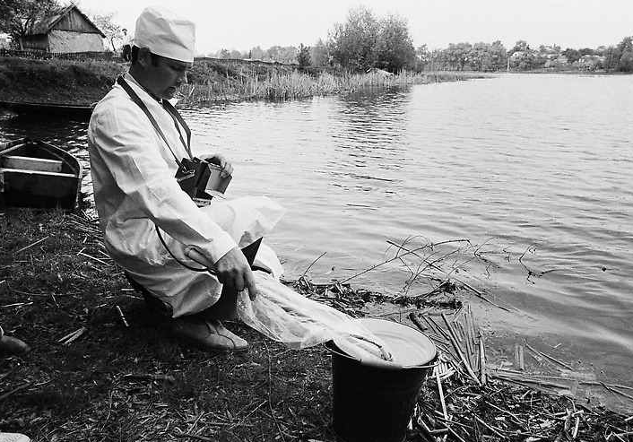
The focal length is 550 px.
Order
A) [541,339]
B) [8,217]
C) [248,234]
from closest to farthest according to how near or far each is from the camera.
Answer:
[248,234]
[541,339]
[8,217]

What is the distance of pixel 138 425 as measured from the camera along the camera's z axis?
2.82 m

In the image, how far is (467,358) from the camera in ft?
14.1

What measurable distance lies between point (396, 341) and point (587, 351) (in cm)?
273

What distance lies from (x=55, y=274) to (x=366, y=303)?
109 inches

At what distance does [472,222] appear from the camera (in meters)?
8.73

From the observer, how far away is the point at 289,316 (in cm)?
312

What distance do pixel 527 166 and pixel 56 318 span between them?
39.9 ft

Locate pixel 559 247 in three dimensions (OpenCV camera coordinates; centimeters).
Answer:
(336, 36, 760)

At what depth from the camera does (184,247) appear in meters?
3.10

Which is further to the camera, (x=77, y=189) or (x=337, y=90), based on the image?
(x=337, y=90)

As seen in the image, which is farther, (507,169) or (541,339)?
(507,169)

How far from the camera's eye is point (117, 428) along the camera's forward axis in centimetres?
279

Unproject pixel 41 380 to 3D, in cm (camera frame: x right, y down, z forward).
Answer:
(-156, 91, 317)

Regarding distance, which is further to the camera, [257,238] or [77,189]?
[77,189]

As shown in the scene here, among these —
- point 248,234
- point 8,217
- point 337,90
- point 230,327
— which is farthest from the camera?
point 337,90

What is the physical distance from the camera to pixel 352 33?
68512 mm

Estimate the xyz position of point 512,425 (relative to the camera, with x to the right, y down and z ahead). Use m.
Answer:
(1.12, 1.16, 3.15)

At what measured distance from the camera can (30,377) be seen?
3.19 metres

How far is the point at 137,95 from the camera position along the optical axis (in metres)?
3.28

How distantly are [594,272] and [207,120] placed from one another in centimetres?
1864

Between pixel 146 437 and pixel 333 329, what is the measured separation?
1066 mm

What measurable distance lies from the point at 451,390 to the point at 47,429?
2.29 m
